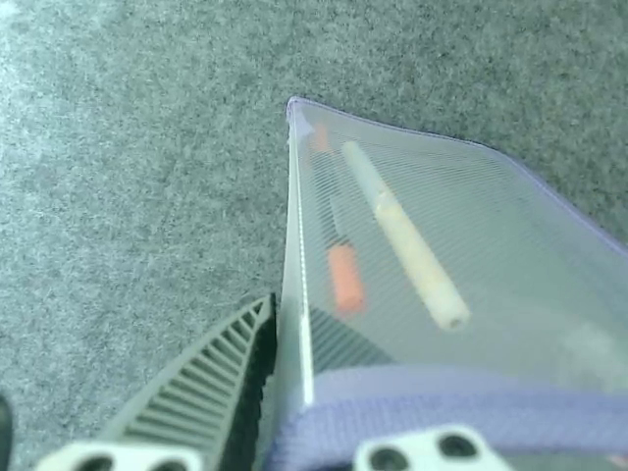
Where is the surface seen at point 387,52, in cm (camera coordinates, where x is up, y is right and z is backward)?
(9.0, 4.1, -22.6)

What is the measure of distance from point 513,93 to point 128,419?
0.776ft

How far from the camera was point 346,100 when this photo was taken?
0.229 m

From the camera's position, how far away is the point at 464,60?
0.761 feet

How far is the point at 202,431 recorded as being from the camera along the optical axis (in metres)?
0.082

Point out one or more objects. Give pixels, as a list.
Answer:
- purple mesh pouch [460,227]

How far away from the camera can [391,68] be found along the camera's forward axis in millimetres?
228

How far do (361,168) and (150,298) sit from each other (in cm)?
13.5

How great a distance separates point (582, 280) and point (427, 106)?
0.111 metres

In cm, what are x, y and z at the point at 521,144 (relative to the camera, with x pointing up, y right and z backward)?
(4.7, 11.7, -24.5)

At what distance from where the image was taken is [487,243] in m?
0.191

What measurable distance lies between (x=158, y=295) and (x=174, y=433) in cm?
17.3

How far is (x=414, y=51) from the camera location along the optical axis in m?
0.228

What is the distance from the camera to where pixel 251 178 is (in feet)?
0.767

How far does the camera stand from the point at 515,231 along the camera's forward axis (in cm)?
20.4
